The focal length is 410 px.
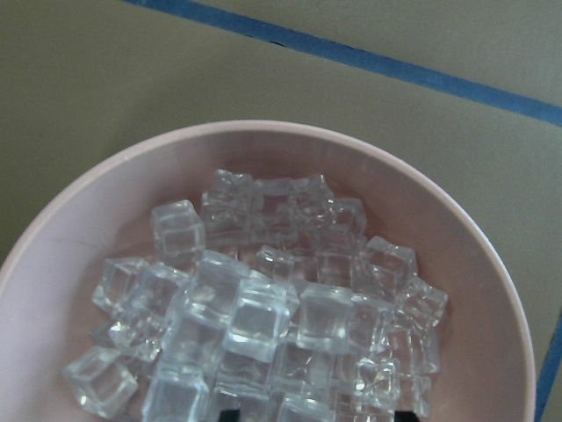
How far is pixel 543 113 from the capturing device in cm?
23.4

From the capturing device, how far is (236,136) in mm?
140

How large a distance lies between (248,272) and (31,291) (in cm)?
8.5

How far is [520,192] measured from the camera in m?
0.238

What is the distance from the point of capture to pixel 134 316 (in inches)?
7.23

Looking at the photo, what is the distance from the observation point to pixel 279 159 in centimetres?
16.6

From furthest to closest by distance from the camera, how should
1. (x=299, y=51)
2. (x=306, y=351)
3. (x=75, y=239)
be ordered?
(x=299, y=51)
(x=306, y=351)
(x=75, y=239)

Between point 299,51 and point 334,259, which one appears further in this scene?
point 299,51

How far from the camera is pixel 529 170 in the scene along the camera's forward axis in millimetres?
237

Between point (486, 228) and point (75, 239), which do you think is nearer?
point (75, 239)

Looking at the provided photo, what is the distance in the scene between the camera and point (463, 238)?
0.147 meters

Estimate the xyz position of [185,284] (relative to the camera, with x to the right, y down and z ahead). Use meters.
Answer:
(-0.042, 0.033, 0.178)

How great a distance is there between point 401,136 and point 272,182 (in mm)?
92

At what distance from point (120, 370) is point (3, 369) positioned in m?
0.048

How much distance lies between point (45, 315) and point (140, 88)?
12.8 cm

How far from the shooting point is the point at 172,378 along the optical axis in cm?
16.5

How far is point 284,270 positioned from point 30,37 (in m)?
0.191

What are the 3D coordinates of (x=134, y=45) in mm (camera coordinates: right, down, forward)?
(-82, -91, 226)

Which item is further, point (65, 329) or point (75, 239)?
point (65, 329)

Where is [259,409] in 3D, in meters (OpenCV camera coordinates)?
(-0.010, 0.090, 0.182)

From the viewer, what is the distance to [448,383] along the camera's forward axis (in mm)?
190

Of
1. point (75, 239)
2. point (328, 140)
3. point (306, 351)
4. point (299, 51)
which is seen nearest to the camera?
point (328, 140)
